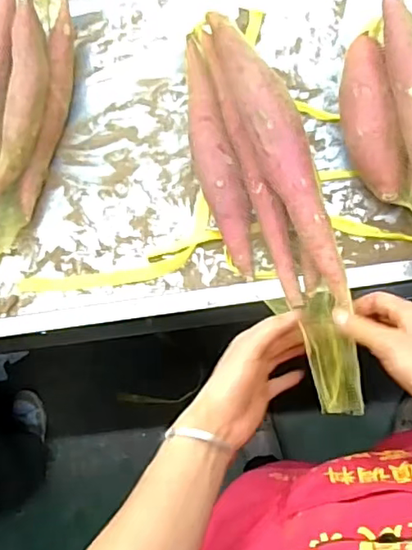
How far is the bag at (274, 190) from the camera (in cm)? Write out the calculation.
Edge pixels: (211, 13), (324, 412)
True span ≈ 41.1 cm
Span in pixels = √((324 - 211)² + (412 - 13)²) = 415 px
Focal length ≈ 570 px
Depth = focal length · true span / span in pixels = 570 · 41.1 / 415 = 56.5 cm
